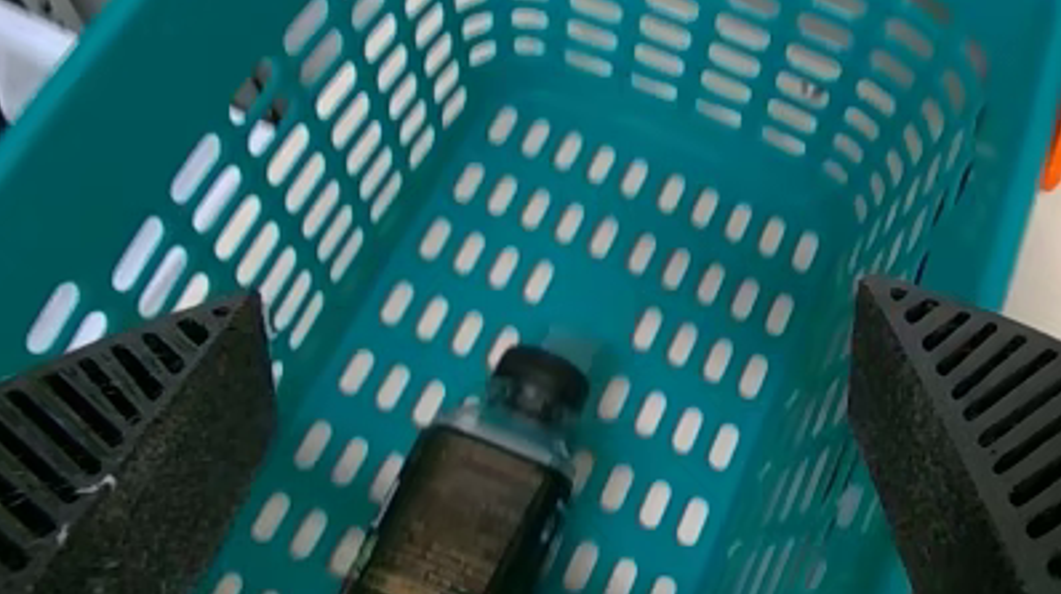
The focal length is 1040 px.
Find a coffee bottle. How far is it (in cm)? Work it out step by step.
Location: (430, 584)
Opposite edges: (380, 521), (531, 593)
Apparent size = √((531 − 380)² + (593 − 521)²) = 167 px
Actual size ≈ 6.0 cm
Distance = focal length × actual size / apparent size = 1040 × 6.0 / 167 = 37.4 cm
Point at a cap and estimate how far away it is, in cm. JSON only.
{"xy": [537, 382], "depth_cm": 40.8}
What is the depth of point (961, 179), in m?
0.34
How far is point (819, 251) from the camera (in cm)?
49.1
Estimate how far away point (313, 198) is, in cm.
40.4
